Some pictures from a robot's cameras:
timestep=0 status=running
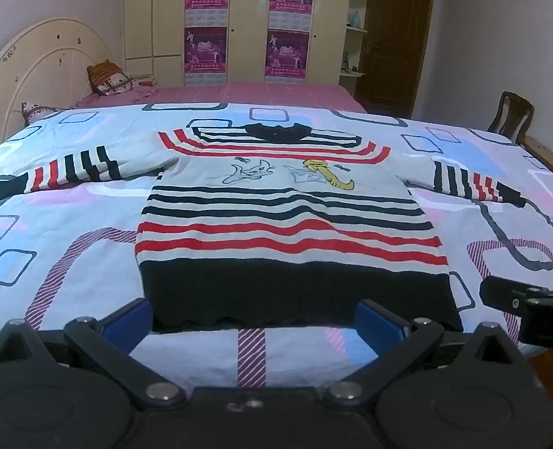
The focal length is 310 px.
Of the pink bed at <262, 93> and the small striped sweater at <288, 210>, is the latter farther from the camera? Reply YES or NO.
NO
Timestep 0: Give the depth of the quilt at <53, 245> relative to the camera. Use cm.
31.5
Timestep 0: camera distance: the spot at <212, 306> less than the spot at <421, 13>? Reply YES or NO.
YES
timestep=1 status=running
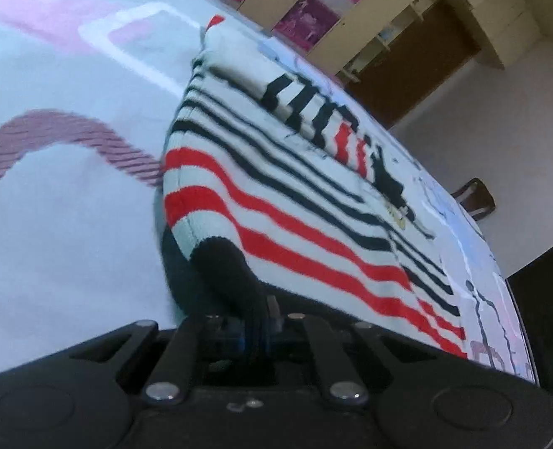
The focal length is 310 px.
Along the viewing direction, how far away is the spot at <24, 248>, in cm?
9.1
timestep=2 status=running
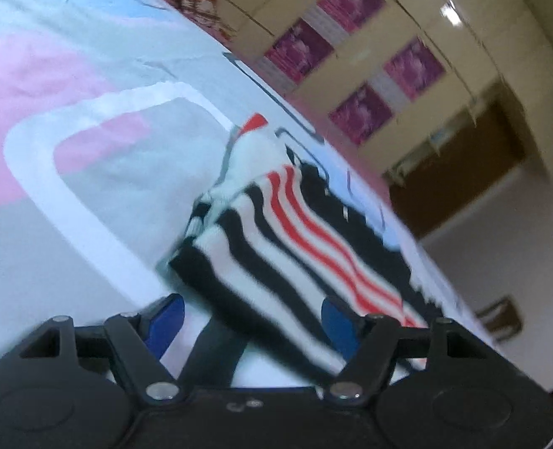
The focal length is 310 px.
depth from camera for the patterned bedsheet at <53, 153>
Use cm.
11.3
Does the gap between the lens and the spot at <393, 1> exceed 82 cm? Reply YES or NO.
YES
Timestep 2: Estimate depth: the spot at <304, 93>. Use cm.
230.2
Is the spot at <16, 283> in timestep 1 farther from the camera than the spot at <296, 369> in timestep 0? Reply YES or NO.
NO
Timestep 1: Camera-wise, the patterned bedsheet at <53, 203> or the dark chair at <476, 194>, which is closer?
patterned bedsheet
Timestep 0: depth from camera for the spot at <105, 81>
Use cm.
170.9
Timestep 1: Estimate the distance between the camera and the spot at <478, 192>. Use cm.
197.2
